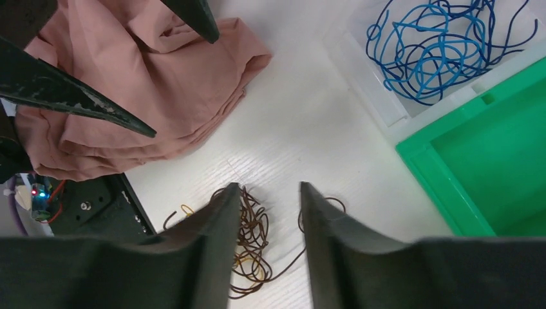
[request] To be centred horizontally in the shot, must the green plastic bin @ x=474, y=154 move to the right or to the left?
[reply] left
[request] To bring the pink cloth @ x=120, y=42 into line with the stationary gripper, toward which side of the picture should it be moved?
[reply] right
[request] in the photo, does the green plastic bin @ x=474, y=154 have to go down or up to get to the pink cloth @ x=120, y=42?
[reply] up
